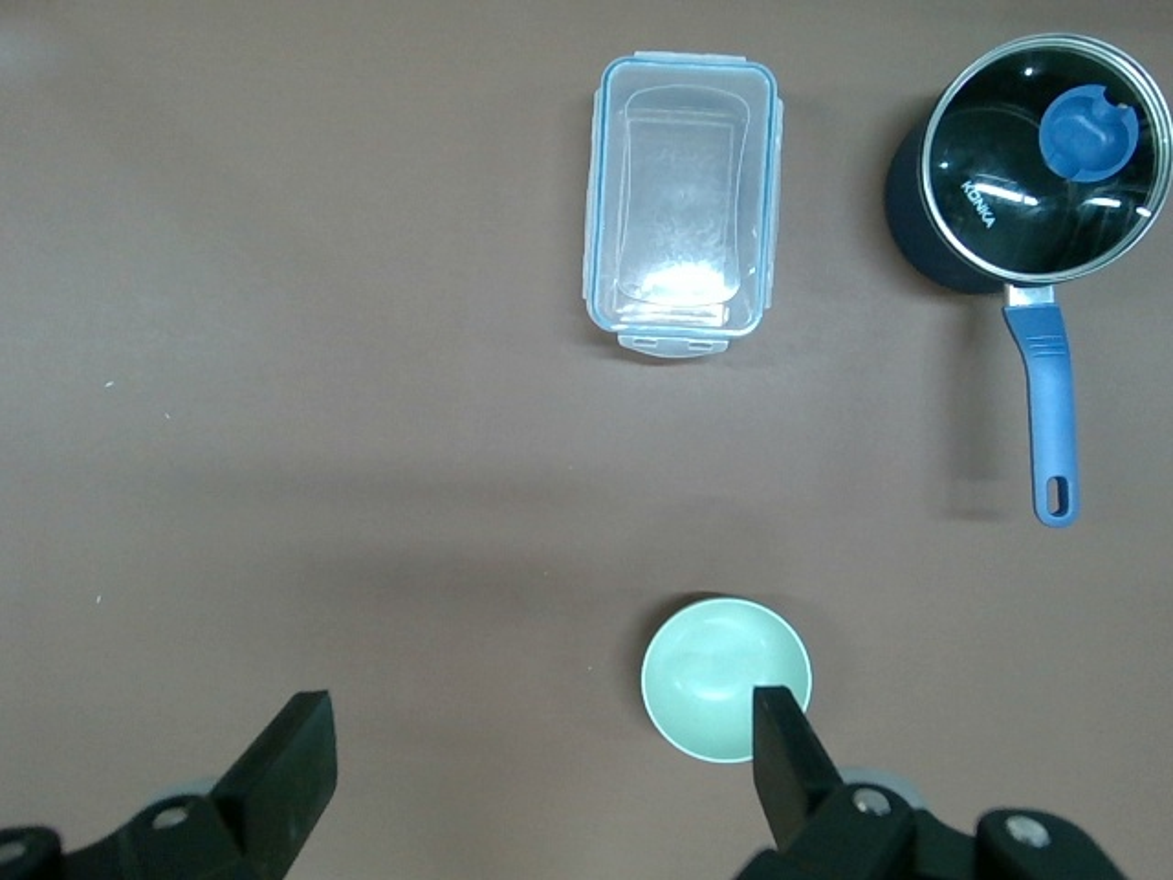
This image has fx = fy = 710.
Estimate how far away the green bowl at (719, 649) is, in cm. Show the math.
Real size ≈ 13.4 cm
Edge pixels: (661, 732), (783, 622)
Apparent size = √((783 - 661)² + (732 - 622)²) = 164 px
Distance from the camera = focal length · real size / apparent size = 710 · 13.4 / 164 = 58.0 cm
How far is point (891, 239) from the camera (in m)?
0.58
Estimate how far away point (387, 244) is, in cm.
59.8
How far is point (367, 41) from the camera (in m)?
0.59
